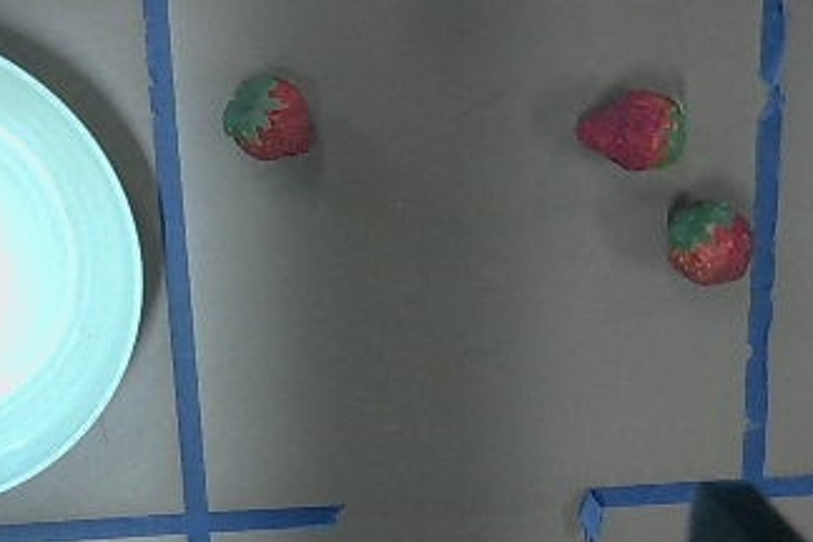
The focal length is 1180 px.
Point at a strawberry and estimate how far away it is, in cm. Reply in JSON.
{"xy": [638, 129], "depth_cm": 43.6}
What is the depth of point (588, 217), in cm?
47.1
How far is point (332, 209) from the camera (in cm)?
47.1
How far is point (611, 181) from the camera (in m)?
0.468
